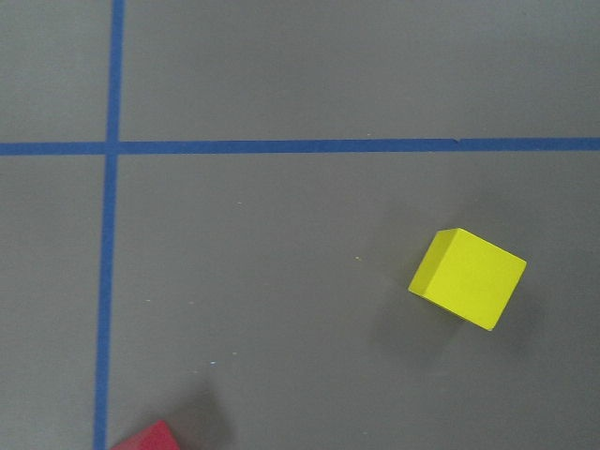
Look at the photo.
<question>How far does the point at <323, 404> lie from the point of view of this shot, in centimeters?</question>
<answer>Approx. 32.4 cm</answer>
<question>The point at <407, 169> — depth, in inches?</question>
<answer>Approx. 13.1 in</answer>
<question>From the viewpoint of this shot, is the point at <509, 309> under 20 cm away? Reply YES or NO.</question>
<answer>NO</answer>
